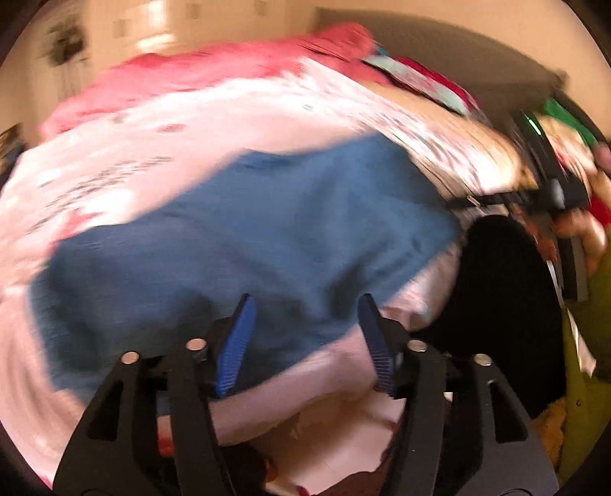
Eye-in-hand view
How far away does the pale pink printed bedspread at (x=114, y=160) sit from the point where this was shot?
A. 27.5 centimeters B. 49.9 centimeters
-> A. 27.5 centimeters
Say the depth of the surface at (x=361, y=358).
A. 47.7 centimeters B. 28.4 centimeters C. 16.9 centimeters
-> C. 16.9 centimeters
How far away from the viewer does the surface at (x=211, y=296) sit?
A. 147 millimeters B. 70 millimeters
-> A. 147 millimeters
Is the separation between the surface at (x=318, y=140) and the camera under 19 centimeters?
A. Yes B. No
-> B. No
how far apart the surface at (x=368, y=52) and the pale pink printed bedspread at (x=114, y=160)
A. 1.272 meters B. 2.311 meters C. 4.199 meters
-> A. 1.272 meters
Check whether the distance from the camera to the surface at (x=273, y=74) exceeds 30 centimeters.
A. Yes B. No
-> A. Yes
